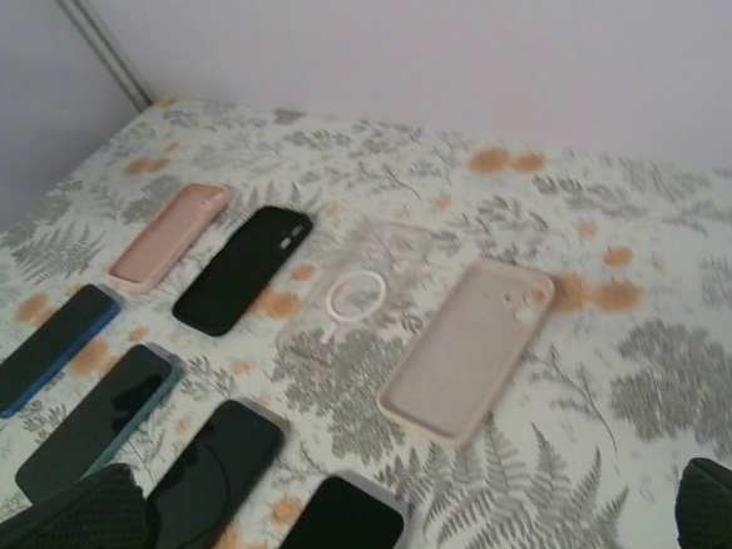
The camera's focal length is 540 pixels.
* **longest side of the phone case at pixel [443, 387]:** 6.0 in
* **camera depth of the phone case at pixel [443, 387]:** 15.2 in
